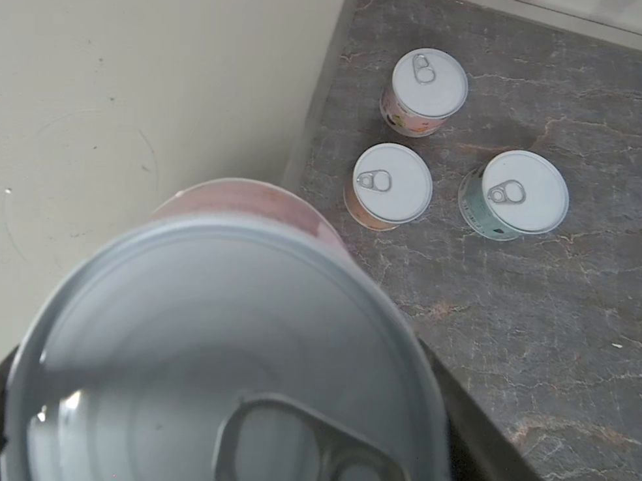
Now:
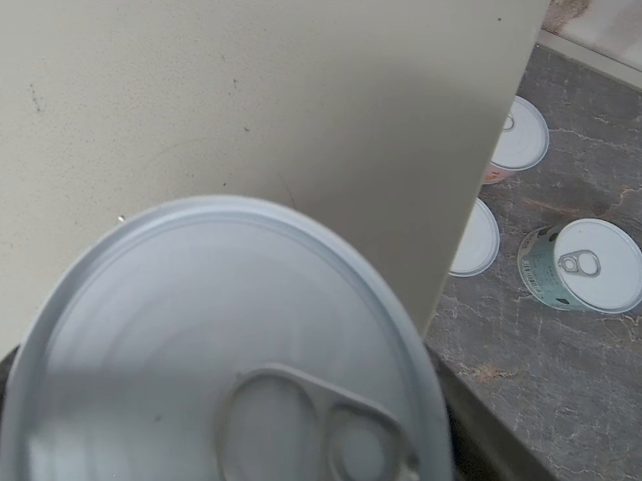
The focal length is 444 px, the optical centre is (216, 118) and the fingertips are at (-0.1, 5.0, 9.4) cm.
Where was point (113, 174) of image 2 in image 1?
[1, 155]
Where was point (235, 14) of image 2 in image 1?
[99, 3]
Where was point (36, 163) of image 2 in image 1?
out of view
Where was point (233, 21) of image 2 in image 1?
[97, 9]
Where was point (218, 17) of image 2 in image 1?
[84, 8]
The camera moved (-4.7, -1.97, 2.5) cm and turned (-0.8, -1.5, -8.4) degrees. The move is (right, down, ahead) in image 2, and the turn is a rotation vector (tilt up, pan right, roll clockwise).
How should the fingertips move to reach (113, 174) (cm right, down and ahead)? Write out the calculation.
In image 1: (1, 155)
Lens distortion: small
Corrected for the turn = (1, 155) rotated by (0.8, 1.5, 8.4) degrees = (13, 118)
Disparity in x = 13 - 113 = -100 px
Pixels from centre = 13 - 216 = -203 px
Depth = (focal length * move right - pixels from centre * move ahead) / disparity = (444 * (-4.7) - (-203) * 2.5) / (-100) = (-2086.8 - (-507.5)) / (-100) = -1579.3 / (-100) = 15.8 cm
Right of the camera = (x - centre x) * depth / focal length = (113 - 216) * 15.8 / 444 = -3.7 cm
Down from the camera = (y - centre y) * depth / focal length = (174 - 118) * 15.8 / 444 = 2.0 cm
Offset = (right, down, depth) - fingertips = (-3.7, 2.0, 15.8) - (-0.1, 5.0, 9.4) = (-3.6, -3.0, 6.4) cm
Between the fingers? no
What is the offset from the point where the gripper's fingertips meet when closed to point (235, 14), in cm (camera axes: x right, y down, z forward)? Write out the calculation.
In image 1: (99, 3)
Lens distortion: small
Corrected for the turn = (99, 3) rotated by (0.8, 1.5, 8.4) degrees = (129, -18)
Disparity in x = 129 - 235 = -106 px
Pixels from centre = 129 - 216 = -87 px
Depth = (focal length * move right - pixels from centre * move ahead) / disparity = (444 * (-4.7) - (-87) * 2.5) / (-106) = (-2086.8 - (-217.5)) / (-106) = -1869.3 / (-106) = 17.6 cm
Right of the camera ≈ 0.8 cm
Down from the camera ≈ -3.9 cm
Offset = (right, down, depth) - fingertips = (0.8, -3.9, 17.6) - (-0.1, 5.0, 9.4) = (0.9, -8.9, 8.2) cm
Between the fingers? no
